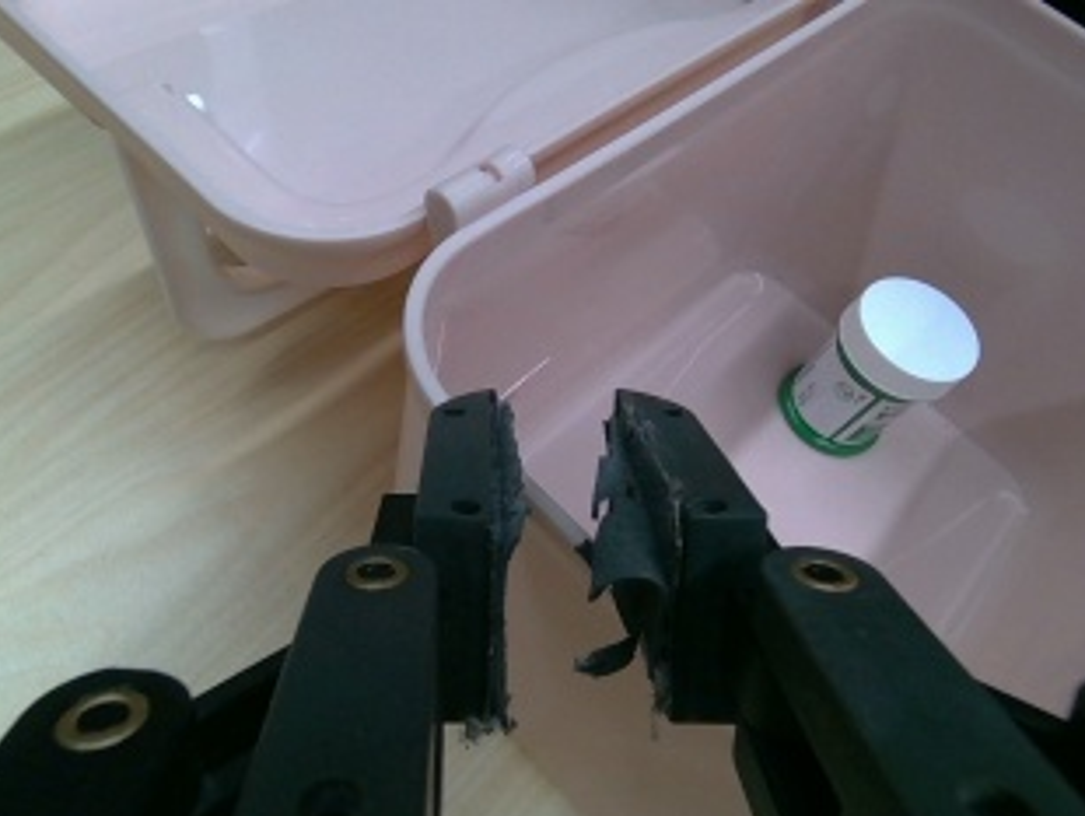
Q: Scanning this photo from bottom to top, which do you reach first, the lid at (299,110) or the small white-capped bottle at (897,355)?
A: The small white-capped bottle
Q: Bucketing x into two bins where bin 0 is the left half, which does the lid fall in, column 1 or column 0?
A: Column 0
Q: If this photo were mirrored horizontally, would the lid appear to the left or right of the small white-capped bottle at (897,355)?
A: Right
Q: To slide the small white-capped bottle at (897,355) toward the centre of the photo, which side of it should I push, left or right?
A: Right
